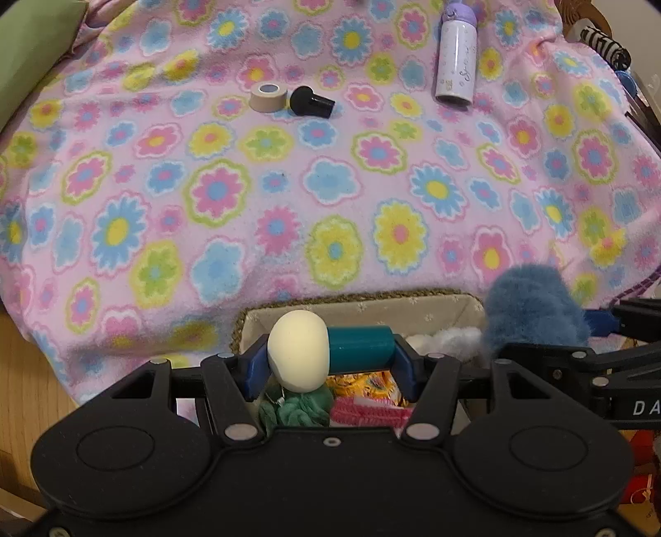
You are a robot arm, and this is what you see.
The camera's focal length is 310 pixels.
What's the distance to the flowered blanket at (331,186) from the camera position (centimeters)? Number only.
29.5

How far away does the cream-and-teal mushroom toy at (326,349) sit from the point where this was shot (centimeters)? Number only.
12.6

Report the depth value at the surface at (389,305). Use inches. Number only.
10.6

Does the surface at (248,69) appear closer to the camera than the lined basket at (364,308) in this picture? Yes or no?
No.

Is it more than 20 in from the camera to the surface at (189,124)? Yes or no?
No.

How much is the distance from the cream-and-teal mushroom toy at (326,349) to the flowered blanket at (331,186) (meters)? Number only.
0.205

